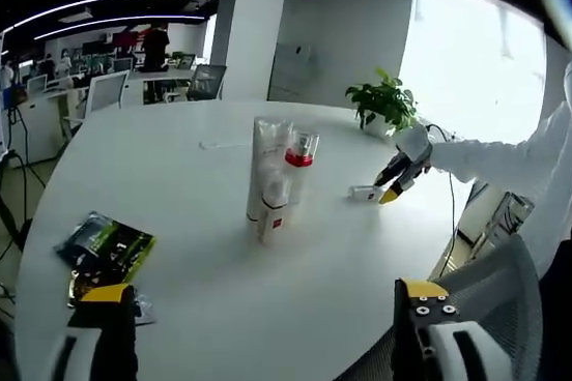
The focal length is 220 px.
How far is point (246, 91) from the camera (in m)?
2.872
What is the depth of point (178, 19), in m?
3.637
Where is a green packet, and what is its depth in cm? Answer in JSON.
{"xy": [104, 252], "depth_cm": 24.6}
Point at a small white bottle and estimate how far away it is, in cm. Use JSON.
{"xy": [277, 189], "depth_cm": 27.4}
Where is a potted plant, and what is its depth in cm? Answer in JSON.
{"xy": [384, 106], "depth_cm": 89.5}
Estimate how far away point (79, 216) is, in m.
0.287
